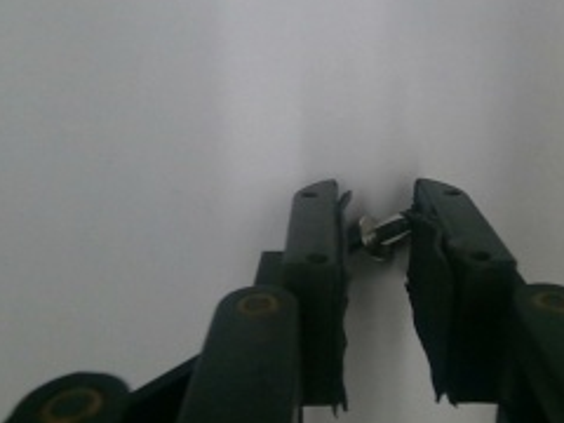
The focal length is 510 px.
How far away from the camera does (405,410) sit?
0.381ft

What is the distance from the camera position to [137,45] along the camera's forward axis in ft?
0.36

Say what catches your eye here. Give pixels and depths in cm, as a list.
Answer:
- white table (69, 85): 11.2 cm

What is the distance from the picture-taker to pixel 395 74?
0.10 m

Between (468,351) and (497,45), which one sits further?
(497,45)

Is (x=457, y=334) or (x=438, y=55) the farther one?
(x=438, y=55)

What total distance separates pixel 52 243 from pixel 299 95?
0.06m

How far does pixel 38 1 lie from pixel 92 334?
0.240 ft

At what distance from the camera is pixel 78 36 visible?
11.0 centimetres

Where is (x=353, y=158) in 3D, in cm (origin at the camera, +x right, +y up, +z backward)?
(1.6, 1.1, -10.8)

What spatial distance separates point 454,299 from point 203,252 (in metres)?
0.06

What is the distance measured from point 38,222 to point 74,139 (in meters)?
0.02

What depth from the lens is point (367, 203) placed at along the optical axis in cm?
10.9

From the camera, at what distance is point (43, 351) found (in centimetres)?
12.3

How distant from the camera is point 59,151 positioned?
0.377ft

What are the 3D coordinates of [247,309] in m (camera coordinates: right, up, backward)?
(-0.004, -0.013, -0.068)

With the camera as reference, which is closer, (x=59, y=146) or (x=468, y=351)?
(x=468, y=351)

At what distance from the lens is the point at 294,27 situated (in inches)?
4.13
